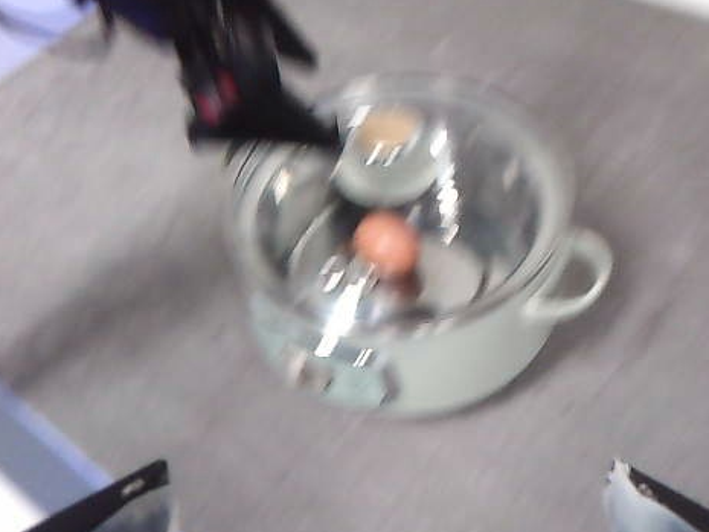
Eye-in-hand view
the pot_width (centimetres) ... 25
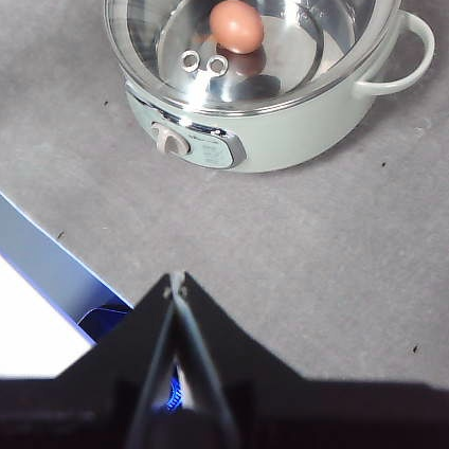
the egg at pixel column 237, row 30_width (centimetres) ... 5
